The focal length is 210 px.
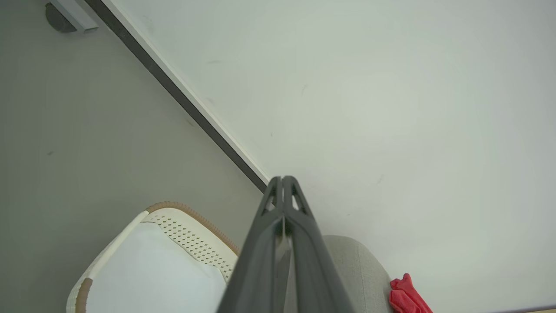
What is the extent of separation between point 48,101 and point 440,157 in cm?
104.1

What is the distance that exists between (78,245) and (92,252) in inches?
1.01

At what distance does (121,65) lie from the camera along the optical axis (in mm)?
580

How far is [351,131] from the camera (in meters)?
0.677

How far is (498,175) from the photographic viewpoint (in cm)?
68.1

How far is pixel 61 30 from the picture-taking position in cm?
46.4

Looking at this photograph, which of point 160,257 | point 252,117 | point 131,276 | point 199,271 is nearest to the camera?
point 131,276

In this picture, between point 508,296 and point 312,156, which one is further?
point 508,296

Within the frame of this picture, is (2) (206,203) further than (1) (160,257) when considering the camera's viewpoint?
Yes

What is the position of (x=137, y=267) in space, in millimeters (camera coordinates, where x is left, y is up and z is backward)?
(261, -190, -381)

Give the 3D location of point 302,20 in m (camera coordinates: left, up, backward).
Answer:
(-0.058, 0.358, -0.518)

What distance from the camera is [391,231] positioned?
93.2 cm

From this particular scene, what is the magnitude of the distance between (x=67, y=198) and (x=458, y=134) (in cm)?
98.6

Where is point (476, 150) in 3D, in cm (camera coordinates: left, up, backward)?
(-62.1, 4.6, -64.4)

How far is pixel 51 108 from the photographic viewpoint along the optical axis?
408 millimetres

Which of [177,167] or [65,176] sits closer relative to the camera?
[65,176]

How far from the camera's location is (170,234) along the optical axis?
45.9 cm

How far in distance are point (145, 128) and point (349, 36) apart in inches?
23.09

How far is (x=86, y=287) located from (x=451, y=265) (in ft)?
4.531

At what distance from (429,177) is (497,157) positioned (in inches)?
7.79

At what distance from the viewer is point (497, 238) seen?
85.2 cm

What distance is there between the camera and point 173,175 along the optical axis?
58.9 cm

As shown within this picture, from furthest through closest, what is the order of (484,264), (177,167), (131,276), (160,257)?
(484,264), (177,167), (160,257), (131,276)
